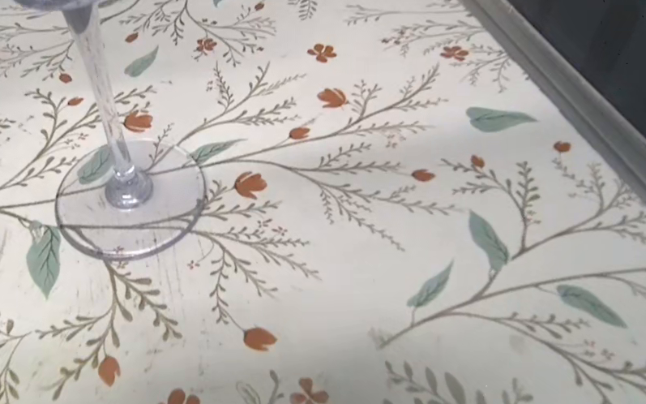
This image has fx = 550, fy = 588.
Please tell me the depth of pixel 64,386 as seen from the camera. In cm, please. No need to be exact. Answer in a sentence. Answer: From the lens, pixel 64,386 is about 19 cm away.
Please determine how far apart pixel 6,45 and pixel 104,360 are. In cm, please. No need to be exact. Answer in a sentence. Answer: A string stretched from pixel 6,45 to pixel 104,360 would measure 23 cm.
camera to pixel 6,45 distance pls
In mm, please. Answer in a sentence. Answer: Looking through the camera, pixel 6,45 is about 312 mm away.
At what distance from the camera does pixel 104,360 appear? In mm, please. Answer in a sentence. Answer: Along the camera's viewing axis, pixel 104,360 is 196 mm out.
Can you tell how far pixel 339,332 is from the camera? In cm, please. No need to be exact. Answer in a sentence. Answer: The camera is separated from pixel 339,332 by 22 cm.
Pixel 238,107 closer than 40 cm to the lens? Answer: Yes.
